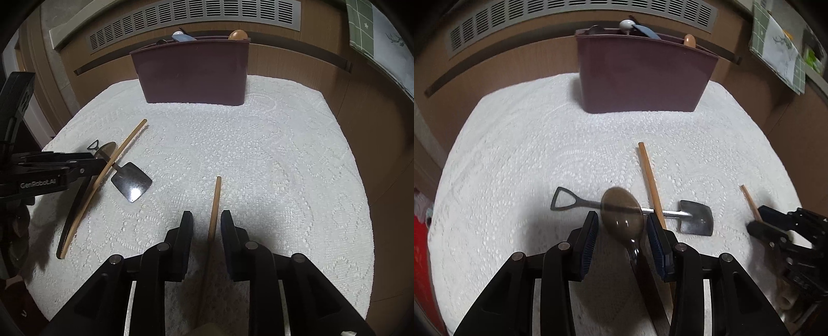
Relative to the camera, the spot at pixel (631, 178) sits at a depth of 5.8 inches.
Seen from the camera, of the bin at (642, 77) and the spot at pixel (510, 179) the further one is the bin at (642, 77).
From where the picture was taken, the spot at pixel (641, 261) is about 4.2 inches away.
